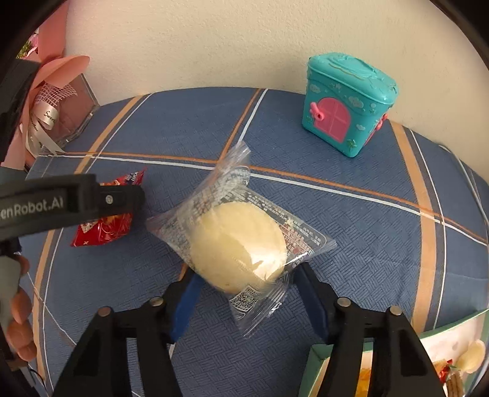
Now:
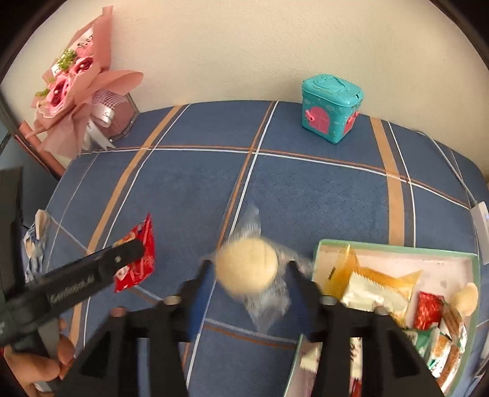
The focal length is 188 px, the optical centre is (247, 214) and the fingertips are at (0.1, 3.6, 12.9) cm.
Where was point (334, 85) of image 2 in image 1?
[362, 69]
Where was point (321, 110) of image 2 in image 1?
[339, 105]
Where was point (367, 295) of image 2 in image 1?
out of view
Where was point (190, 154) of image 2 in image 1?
[134, 168]
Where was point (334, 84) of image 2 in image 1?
[360, 67]
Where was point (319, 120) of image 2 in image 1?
[333, 120]
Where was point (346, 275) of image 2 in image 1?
out of view
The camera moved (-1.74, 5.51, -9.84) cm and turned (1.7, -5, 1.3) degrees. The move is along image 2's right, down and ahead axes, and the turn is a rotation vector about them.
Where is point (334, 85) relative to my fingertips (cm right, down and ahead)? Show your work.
In image 1: (362, 69)
Lens distortion: too large to triangulate
Estimated depth ≈ 19.6 cm
Right of the camera ≈ 12.2 cm
Down from the camera ≈ -18.0 cm
Offset = (right, down, depth) - fingertips = (12.2, -18.0, 19.6) - (0.1, 3.6, 12.9) = (12.1, -21.6, 6.7) cm
Would the fingertips close on that exact spot? no
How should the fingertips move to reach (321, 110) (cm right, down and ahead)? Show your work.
In image 1: (339, 105)
Lens distortion: noticeable, but triangulation still works here
Corrected for the turn = (339, 105) rotated by (-1.7, 5, -1.3) degrees = (356, 105)
Disparity in x = 356 - 321 = 35 px
Pixels from centre = 356 - 247 = 109 px
Depth = (focal length · move right - pixels from centre · move ahead) / disparity = (188 · (-1.74) - 109 · (-9.84)) / 35 = (-327.12 - (-1072.56)) / 35 = 745.44 / 35 = 21.3 cm
Right of the camera ≈ 10.0 cm
Down from the camera ≈ -14.2 cm
Offset = (right, down, depth) - fingertips = (10.0, -14.2, 21.3) - (0.1, 3.6, 12.9) = (9.9, -17.8, 8.4) cm
Would the fingertips close on that exact spot? no
